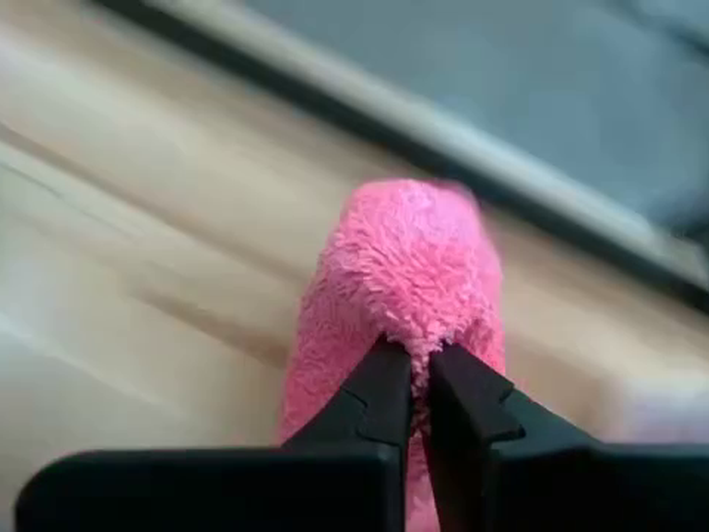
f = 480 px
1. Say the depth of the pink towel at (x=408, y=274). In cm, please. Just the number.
11.0
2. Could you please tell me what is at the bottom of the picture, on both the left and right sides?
The black gripper's fingers.
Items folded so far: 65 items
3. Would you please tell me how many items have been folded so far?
So far, 65 items have been folded.
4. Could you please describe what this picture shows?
A black two-fingered gripper is pinching a fluffy pink cloth above a blurred, light wood-like surface with a dark strip and a grey area beyond it.
